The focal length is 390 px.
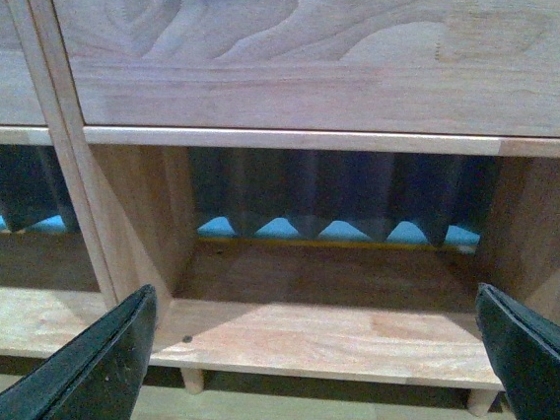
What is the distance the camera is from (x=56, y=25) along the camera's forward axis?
33.6 cm

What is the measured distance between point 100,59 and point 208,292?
0.44 meters

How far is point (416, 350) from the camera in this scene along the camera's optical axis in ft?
1.91

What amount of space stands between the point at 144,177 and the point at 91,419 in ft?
1.57

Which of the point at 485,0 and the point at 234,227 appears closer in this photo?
the point at 485,0

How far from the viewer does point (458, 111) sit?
34.4 cm

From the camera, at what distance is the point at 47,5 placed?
0.33 m

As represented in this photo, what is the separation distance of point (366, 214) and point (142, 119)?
1.812 feet

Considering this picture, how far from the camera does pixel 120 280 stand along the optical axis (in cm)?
49.3

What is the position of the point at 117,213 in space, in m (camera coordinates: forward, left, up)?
(0.467, 0.193, -0.004)

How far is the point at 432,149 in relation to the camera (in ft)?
1.17

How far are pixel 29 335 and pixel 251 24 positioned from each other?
578 millimetres

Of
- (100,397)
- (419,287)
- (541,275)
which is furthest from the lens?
(419,287)

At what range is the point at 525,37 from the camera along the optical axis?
0.31 metres

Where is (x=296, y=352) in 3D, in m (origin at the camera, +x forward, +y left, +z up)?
(0.579, -0.024, -0.211)

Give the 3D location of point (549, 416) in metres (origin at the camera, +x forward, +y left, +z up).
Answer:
(0.077, -0.054, -0.041)

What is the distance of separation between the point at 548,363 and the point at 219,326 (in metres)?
0.58

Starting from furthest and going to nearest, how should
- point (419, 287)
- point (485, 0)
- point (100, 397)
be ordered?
point (419, 287) → point (485, 0) → point (100, 397)

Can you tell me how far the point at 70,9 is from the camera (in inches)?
13.02

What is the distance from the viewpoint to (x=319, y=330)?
61.5 centimetres

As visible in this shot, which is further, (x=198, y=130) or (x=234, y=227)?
(x=234, y=227)

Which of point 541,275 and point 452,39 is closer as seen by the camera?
point 452,39

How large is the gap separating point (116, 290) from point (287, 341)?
0.849ft
